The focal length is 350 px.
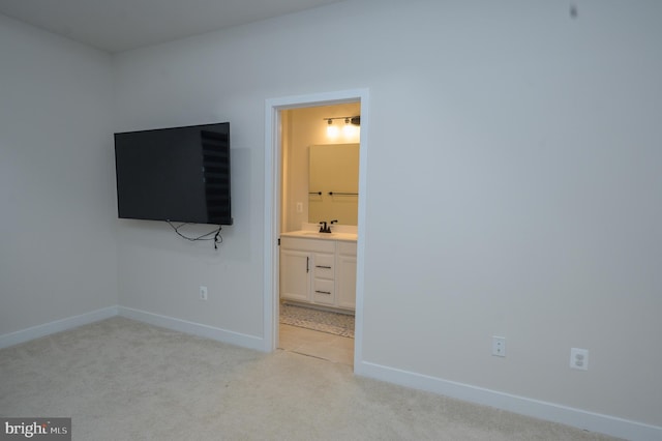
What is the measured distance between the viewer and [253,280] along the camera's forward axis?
9.51 feet

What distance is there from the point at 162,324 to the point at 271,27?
2.81m

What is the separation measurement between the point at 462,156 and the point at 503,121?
11.5 inches

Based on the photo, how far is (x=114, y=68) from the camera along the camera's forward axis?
3.52m

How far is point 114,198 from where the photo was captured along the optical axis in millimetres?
3629

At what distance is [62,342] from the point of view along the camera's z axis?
9.78ft

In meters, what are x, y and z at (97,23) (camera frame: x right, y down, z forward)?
(-1.87, -1.58, 2.82)

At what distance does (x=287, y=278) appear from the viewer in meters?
4.06

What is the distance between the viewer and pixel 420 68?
7.32 ft

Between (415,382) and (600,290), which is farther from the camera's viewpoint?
(415,382)

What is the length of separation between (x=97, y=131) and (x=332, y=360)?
3.10 meters

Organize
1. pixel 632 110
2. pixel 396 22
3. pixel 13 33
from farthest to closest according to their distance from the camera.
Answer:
1. pixel 13 33
2. pixel 396 22
3. pixel 632 110

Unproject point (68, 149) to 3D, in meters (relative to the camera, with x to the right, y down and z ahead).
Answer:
(-2.40, -0.65, 3.23)

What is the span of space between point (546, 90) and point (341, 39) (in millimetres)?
1331

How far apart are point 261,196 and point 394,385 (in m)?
1.70

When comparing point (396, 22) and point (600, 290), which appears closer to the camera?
point (600, 290)

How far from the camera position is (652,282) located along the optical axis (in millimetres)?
1817

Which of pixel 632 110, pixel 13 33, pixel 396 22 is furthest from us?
pixel 13 33

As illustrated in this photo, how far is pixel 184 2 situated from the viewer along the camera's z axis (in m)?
2.45

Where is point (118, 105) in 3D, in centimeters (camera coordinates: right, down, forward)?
(-213, -116, 354)

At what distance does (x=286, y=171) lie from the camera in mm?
4438

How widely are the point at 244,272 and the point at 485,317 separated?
185 centimetres

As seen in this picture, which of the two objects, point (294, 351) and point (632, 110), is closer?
point (632, 110)
